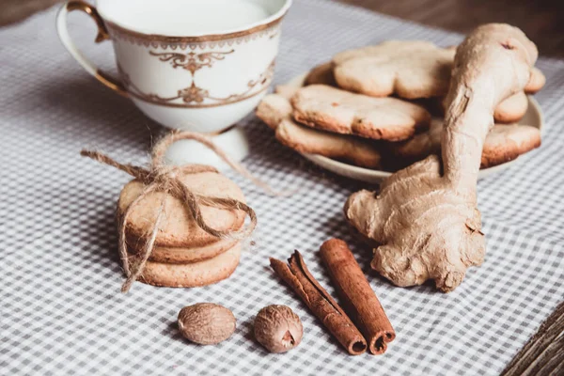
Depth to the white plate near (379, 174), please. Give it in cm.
Around 53.5 centimeters.
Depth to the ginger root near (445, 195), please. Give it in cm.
Around 49.3 centimeters.
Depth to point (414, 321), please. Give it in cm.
Around 47.2 centimeters.
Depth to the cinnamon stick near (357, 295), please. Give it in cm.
Around 47.5 centimeters.
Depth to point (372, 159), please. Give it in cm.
Around 54.9 centimeters.
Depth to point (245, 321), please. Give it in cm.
Around 47.2 centimeters.
